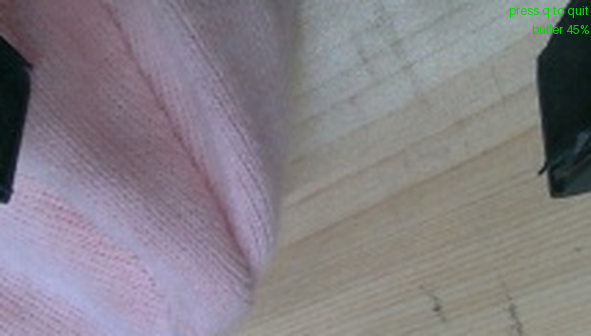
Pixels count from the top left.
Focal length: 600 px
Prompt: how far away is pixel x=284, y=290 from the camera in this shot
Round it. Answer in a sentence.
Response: In camera coordinates, pixel x=284, y=290 has a depth of 0.18 m.

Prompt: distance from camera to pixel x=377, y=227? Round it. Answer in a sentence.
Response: The distance from the camera to pixel x=377, y=227 is 0.17 m.

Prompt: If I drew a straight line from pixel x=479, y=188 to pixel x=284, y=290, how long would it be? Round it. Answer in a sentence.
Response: The estimated distance from pixel x=284, y=290 to pixel x=479, y=188 is 0.07 m.

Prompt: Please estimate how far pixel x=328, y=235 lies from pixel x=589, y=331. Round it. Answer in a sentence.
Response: From pixel x=328, y=235 to pixel x=589, y=331 it is 0.09 m.

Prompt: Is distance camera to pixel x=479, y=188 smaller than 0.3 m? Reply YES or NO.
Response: YES

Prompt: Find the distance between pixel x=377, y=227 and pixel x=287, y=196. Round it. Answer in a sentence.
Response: Measured point to point, pixel x=377, y=227 and pixel x=287, y=196 are 0.03 m apart.

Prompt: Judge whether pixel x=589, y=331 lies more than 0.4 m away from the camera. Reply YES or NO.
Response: NO

